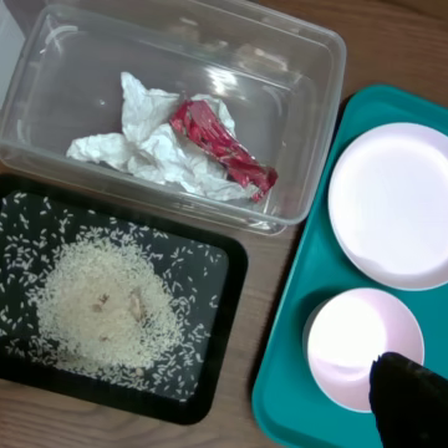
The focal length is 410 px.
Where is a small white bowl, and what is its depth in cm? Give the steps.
Pixel: (362, 325)
Edges: (317, 383), (404, 304)
Size in the image = sqrt((404 - 317)**2 + (383 - 304)**2) = 118 px
Physical size ~ 12.8 cm
Depth = focal length * physical size / size in the image = 410 * 12.8 / 118 = 44.5 cm
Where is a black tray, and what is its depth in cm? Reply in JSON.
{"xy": [9, 367], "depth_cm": 40.7}
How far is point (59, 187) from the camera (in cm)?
42.8
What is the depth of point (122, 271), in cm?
42.6
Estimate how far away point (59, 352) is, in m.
0.41
